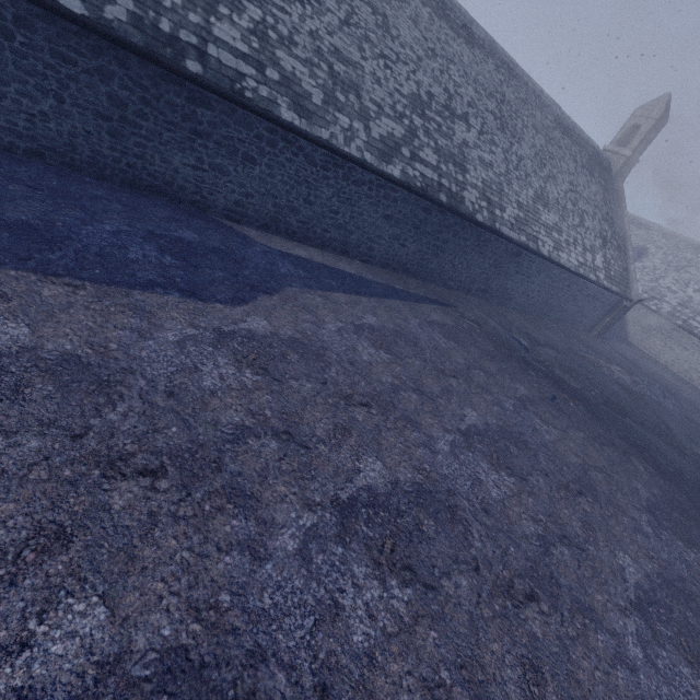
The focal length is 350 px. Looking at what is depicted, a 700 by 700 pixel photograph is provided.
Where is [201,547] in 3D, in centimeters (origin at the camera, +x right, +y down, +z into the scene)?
(-134, 179, 317)

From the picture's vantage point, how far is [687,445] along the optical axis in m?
12.6

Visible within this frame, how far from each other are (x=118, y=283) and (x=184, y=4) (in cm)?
662

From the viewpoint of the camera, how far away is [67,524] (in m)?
2.87

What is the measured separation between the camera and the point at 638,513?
7.19 m

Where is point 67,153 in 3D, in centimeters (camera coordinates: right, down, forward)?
(-614, -427, 761)

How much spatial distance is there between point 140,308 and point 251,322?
68.4 inches

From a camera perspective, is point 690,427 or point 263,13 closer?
point 263,13

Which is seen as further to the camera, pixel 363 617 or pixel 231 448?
pixel 231 448

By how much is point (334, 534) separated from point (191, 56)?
31.4 feet

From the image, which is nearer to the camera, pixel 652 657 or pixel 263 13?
pixel 652 657

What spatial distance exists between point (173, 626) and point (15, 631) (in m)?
0.96

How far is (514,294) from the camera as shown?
17.1 metres

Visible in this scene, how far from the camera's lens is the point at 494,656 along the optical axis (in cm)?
358

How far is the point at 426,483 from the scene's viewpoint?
510 cm

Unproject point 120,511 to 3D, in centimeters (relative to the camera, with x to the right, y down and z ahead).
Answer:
(-203, 143, 311)

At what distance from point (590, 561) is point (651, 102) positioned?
2836cm

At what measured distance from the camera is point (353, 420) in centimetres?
549

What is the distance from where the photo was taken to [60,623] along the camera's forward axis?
2.42 metres

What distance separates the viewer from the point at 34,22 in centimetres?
630

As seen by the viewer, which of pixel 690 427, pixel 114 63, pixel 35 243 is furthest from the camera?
pixel 690 427

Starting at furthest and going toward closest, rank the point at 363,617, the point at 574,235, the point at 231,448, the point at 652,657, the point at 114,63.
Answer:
the point at 574,235, the point at 114,63, the point at 652,657, the point at 231,448, the point at 363,617

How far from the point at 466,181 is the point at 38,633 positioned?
1471 centimetres
